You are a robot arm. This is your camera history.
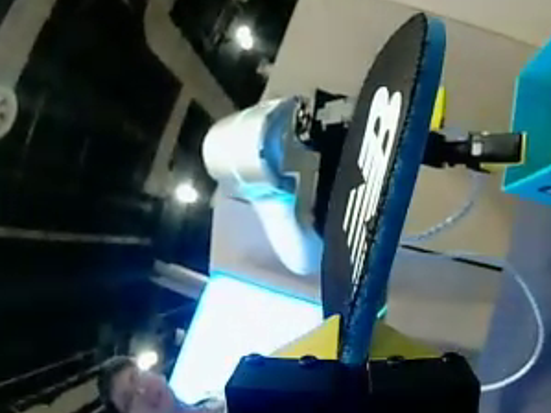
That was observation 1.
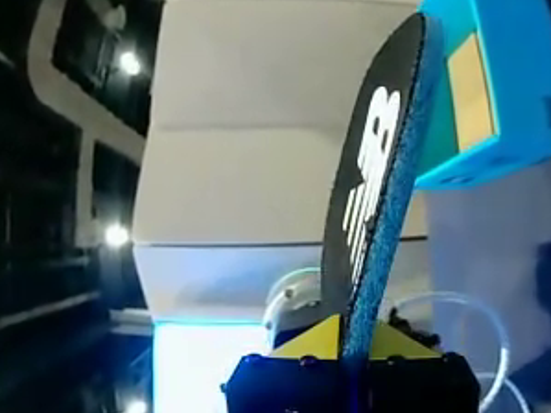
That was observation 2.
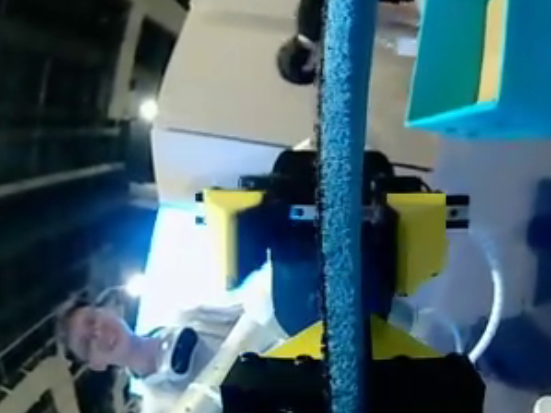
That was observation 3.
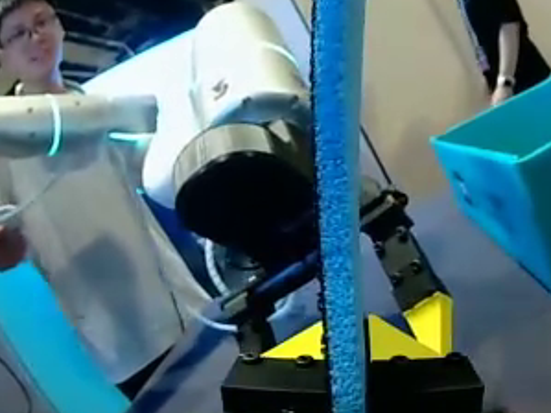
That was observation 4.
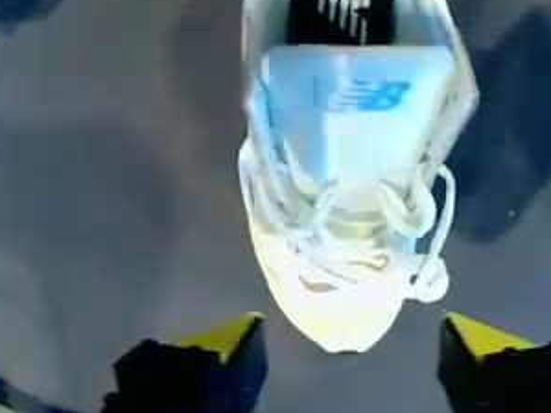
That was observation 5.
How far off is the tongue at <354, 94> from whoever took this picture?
0.12 metres
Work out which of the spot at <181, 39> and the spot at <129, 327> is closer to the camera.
the spot at <181, 39>
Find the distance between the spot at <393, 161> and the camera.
0.15 metres
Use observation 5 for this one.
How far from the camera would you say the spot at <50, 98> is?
0.25 metres
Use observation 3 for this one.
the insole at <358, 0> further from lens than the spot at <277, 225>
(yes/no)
no
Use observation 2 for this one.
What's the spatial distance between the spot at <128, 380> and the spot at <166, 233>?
4.36 metres
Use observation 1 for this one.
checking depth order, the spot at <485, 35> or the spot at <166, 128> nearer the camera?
the spot at <485, 35>
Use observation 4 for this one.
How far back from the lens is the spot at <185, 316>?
0.88 metres
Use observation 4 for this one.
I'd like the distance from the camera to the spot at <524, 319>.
0.28 metres
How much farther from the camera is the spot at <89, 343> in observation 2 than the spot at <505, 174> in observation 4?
4.47 metres
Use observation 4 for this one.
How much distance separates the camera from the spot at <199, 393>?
0.51 metres
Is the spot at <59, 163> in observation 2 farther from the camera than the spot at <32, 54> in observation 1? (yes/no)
yes
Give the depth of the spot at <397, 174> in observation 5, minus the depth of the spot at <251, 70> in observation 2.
-1.95 metres
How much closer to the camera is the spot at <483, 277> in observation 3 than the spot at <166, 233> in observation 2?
1.33 metres
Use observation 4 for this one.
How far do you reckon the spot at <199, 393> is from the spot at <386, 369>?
0.51 metres
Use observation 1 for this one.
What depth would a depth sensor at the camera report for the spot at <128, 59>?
4.27 metres
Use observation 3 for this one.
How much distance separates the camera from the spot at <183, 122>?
1.88 metres
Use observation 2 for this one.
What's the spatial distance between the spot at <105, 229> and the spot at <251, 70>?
4.01 metres
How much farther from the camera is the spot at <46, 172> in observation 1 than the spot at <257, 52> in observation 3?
1.96 metres
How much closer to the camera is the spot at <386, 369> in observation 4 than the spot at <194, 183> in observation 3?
2.00 metres
